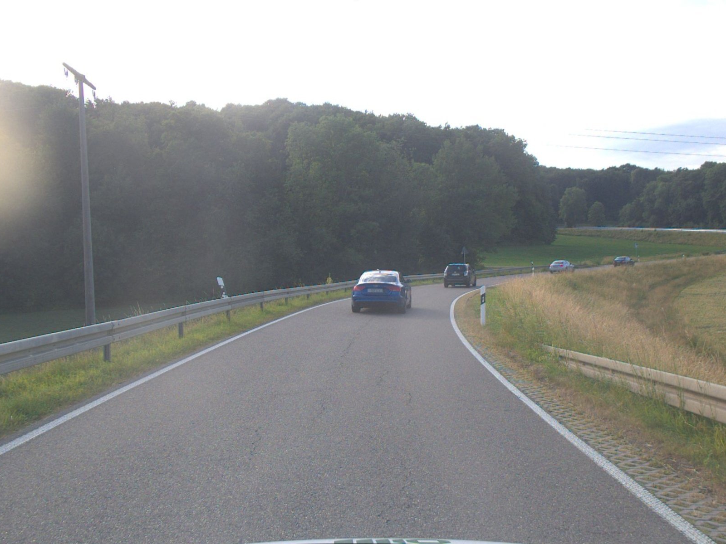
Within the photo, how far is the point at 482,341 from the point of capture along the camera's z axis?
15599 mm

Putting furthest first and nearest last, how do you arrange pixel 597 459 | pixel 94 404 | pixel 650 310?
pixel 650 310, pixel 94 404, pixel 597 459

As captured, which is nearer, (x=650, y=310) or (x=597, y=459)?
(x=597, y=459)

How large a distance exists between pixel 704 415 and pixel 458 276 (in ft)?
141

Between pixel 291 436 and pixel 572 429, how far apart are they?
9.05 ft

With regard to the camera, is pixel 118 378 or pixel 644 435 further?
pixel 118 378

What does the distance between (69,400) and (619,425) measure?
598 cm

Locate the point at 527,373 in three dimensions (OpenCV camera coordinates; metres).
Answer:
(2.49, 1.46, 11.08)

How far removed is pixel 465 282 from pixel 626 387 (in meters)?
41.7

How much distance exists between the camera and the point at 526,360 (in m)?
12.5

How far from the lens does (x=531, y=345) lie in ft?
45.5

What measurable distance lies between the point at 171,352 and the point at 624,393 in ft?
24.7

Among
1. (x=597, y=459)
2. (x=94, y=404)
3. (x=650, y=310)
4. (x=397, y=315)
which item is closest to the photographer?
(x=597, y=459)

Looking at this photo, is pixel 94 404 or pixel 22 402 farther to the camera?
pixel 94 404

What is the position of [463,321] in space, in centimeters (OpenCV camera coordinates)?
(289, 135, 2100)

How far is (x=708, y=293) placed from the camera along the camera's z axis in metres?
72.2

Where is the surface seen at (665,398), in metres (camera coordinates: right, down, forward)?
(3.13, 1.25, 7.64)

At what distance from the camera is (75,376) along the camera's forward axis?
9.62 metres

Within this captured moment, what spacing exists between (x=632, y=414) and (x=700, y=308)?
57.0 metres

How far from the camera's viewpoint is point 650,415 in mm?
7414

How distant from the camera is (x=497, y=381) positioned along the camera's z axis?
10233mm

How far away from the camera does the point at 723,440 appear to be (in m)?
6.49

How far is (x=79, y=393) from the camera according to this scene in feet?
28.1
